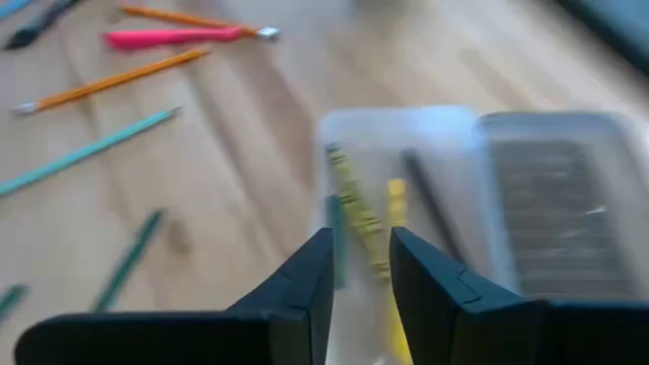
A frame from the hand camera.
From the camera's view, which side of the yellow marker at pixel (x=398, y=206) should you push, right or left, to slide it toward the dark pen at pixel (x=30, y=31)? right
Seen through the front of a slide of this image, which side holds the dark pen at pixel (x=30, y=31), left or right? left
